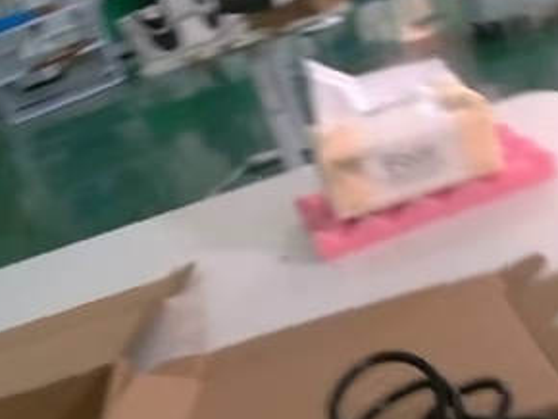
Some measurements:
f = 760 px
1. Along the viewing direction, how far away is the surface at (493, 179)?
68.0 cm
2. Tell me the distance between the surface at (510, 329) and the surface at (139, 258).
49.9 cm
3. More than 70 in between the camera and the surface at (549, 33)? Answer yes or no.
yes
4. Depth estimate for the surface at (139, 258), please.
86.1 cm
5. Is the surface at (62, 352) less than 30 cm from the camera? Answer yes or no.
no
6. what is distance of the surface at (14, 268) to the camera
97.8 cm
